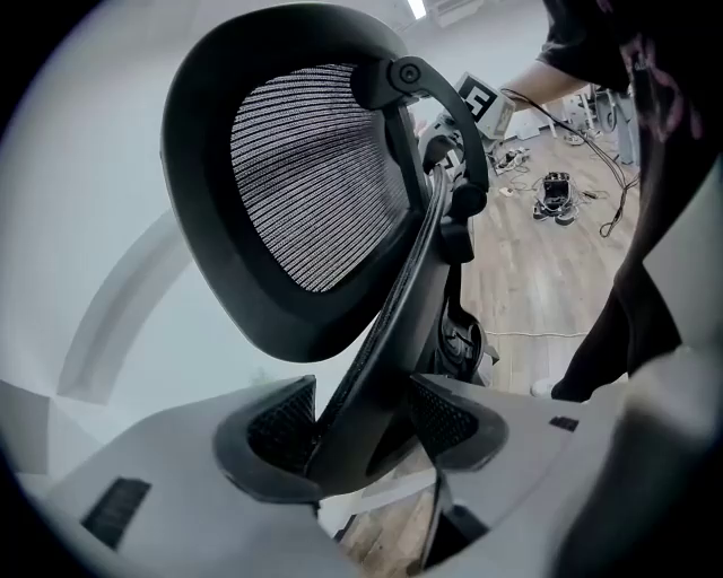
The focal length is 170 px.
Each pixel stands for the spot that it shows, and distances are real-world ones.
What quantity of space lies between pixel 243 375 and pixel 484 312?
145.4 centimetres

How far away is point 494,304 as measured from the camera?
3.352 ft

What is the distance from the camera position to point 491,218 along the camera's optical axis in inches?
58.96

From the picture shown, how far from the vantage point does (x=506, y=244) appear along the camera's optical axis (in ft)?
3.946

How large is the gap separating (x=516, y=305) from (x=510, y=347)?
28.7 centimetres

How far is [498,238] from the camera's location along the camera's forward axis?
1.299 metres

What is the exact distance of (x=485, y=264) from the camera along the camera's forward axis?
4.128 feet

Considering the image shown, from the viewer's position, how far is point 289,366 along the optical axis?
0.728 m

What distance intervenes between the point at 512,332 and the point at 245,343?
1.447 metres

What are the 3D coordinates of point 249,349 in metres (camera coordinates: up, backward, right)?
(-0.266, -0.636, -0.491)

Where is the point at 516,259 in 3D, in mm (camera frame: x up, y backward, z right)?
(231, -1062, 1214)

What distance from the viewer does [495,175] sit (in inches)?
74.07

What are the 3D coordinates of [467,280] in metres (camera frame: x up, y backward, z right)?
(0.066, -1.305, 0.881)

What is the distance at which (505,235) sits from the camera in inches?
49.52

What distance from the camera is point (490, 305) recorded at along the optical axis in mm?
1035
